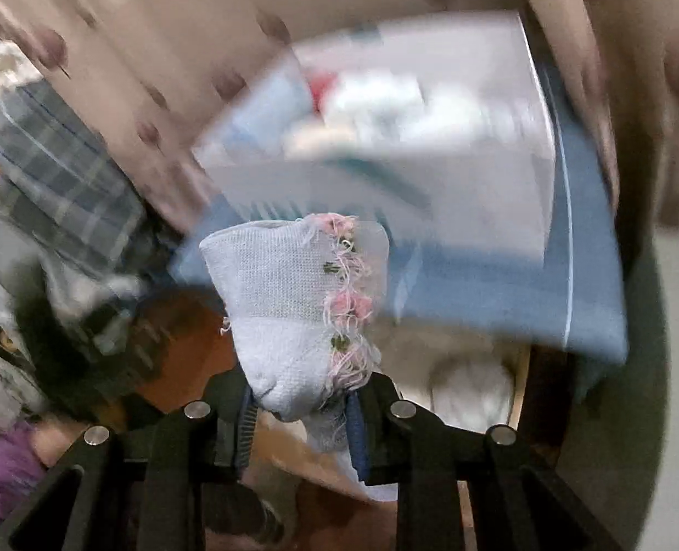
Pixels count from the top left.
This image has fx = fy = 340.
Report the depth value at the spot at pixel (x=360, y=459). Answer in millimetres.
Roughly 78 mm.
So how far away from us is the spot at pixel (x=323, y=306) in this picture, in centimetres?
It's roughly 9.5 cm from the lens.
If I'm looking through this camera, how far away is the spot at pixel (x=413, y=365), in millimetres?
449 mm, roughly.
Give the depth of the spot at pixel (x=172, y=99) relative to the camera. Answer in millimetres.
It's about 547 mm away.
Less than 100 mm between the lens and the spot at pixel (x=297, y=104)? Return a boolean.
false
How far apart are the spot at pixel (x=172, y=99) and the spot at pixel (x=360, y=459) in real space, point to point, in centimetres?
Best guess: 70.1 cm.
